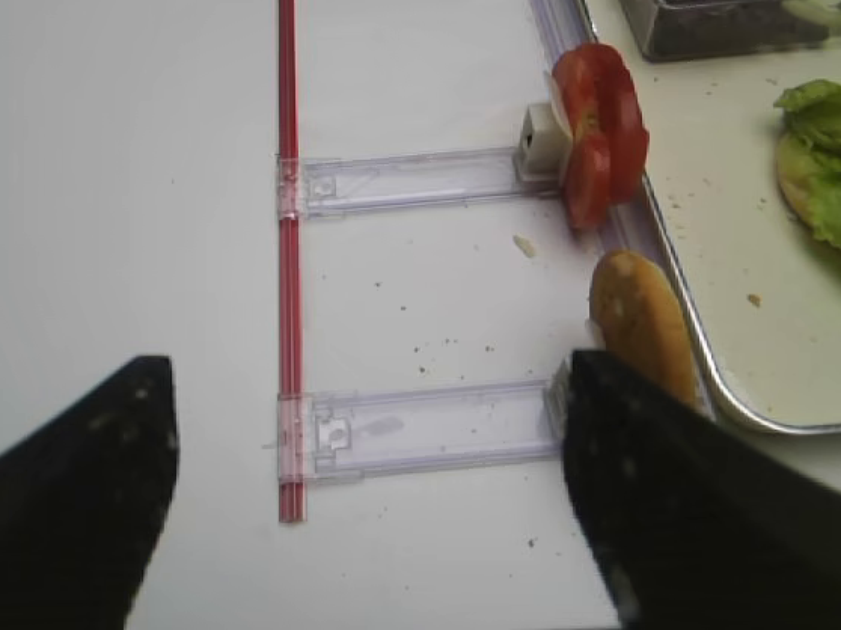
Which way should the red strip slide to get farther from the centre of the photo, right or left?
left

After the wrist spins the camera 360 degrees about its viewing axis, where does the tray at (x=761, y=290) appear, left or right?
right

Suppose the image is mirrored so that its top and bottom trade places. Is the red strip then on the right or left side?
left

